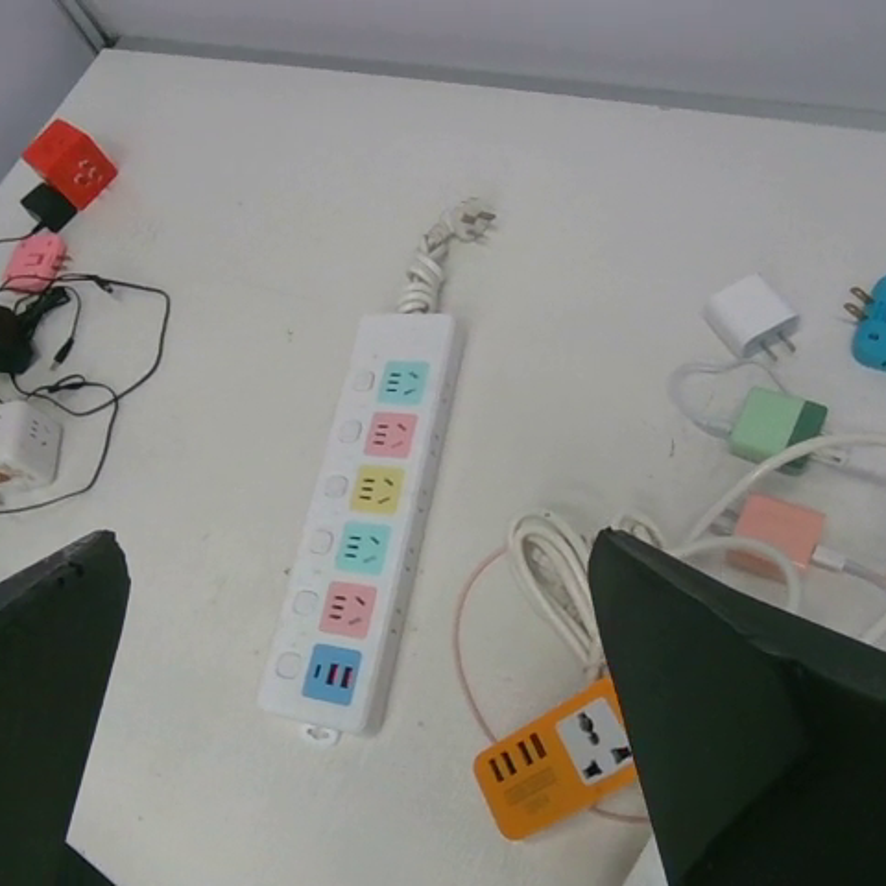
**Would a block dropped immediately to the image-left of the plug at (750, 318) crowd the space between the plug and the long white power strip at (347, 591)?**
yes

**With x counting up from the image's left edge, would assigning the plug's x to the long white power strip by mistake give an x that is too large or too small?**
too large

